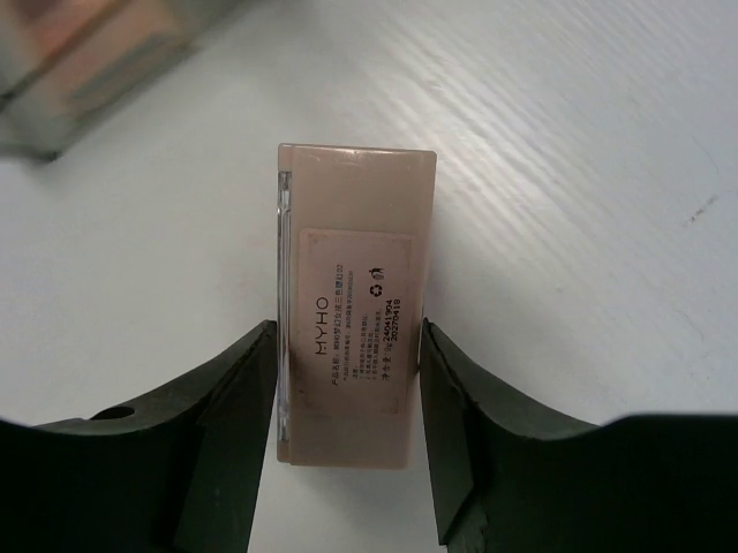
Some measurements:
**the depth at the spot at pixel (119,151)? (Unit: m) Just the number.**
0.205

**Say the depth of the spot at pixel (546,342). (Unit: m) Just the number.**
0.193

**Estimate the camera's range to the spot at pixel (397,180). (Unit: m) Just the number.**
0.125

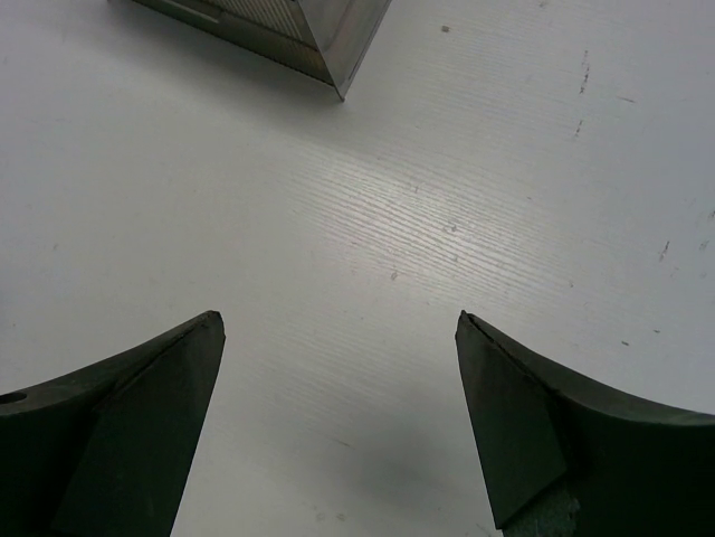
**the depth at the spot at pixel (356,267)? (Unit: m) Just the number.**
0.333

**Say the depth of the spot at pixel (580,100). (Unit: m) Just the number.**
0.315

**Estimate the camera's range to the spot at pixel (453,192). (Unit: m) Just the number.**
0.325

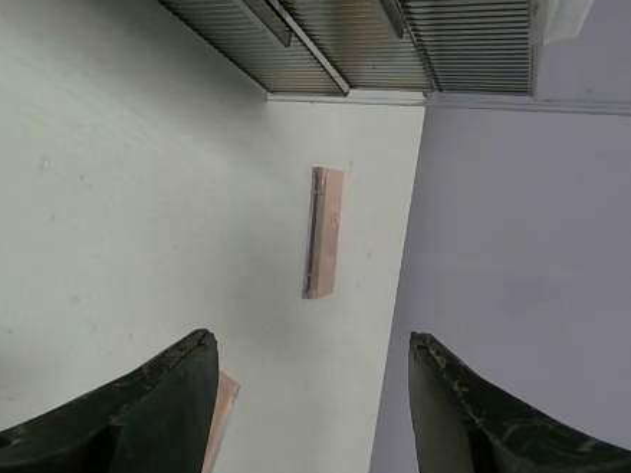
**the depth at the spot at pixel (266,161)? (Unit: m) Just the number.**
0.370

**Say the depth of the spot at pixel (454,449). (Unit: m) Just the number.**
0.086

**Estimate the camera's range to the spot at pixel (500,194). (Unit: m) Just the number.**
0.806

